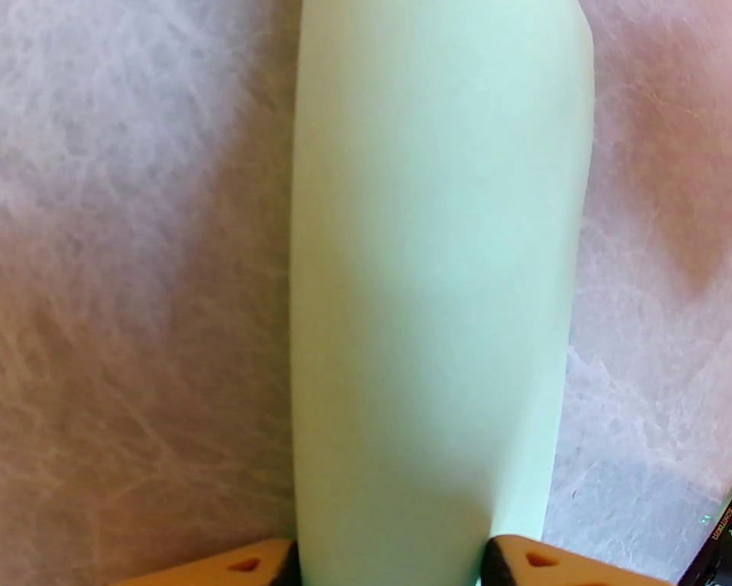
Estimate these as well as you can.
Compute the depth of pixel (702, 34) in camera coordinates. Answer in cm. The z-distance from the camera to pixel (702, 34) is 18.1cm.
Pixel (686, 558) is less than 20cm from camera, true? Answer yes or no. no
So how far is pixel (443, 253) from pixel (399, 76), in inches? Measured point to point, pixel (443, 253) and pixel (399, 76) are 1.0in apart.
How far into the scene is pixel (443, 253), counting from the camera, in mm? The depth of pixel (443, 253) is 74mm.
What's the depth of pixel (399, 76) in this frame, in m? Looking through the camera, pixel (399, 76) is about 0.067m away.
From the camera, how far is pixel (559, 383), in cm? Pixel (559, 383) appears at a camera distance of 13.2cm.
